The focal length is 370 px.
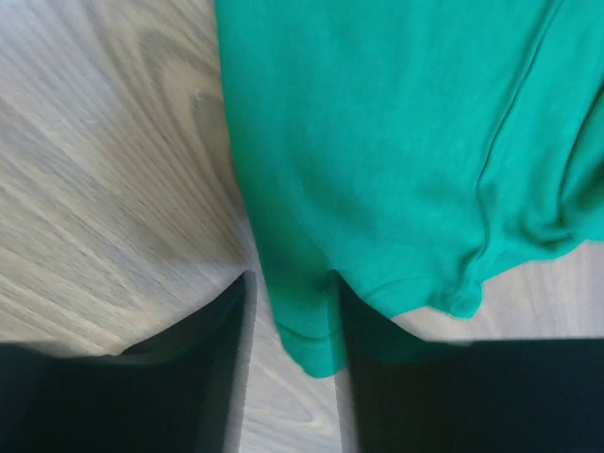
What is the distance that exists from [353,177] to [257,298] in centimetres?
7.0

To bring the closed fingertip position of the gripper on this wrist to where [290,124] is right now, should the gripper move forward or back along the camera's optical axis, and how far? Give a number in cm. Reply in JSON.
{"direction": "back", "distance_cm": 2.6}

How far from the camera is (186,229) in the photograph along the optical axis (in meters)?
0.14

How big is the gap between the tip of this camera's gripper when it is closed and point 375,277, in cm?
4.9

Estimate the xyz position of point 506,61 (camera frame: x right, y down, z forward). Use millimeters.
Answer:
(73, -60, 132)

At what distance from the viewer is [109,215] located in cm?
12.8

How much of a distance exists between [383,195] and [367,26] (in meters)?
0.06

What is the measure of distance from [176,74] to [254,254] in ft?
0.24

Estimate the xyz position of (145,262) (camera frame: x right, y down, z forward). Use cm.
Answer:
(-6.1, 1.3, 14.3)

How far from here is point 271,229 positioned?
5.64 inches

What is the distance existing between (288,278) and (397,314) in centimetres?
7.5

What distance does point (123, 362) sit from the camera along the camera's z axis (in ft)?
0.15

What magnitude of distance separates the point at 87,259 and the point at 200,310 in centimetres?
6.3

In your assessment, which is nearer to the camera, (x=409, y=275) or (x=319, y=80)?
(x=319, y=80)

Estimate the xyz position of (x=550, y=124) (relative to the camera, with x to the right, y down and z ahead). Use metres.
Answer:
(0.104, -0.044, 0.155)

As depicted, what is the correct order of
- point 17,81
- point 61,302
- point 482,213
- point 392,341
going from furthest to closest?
point 482,213 → point 61,302 → point 17,81 → point 392,341

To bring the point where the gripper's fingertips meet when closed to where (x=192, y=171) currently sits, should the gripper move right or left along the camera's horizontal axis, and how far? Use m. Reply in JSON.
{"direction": "left", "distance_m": 0.033}

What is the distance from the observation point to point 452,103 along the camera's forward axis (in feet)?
0.45

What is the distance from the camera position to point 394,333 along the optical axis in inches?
3.31

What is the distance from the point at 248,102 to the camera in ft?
0.38

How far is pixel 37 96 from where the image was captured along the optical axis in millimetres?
103

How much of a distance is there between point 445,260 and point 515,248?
0.126ft

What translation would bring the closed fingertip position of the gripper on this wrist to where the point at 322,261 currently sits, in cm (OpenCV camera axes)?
(1.4, -0.5, 1.2)

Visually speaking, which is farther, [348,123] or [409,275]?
[409,275]

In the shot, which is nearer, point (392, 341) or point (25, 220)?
point (392, 341)

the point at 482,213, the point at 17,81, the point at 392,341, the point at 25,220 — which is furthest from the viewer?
the point at 482,213

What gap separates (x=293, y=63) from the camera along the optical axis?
11.2 centimetres
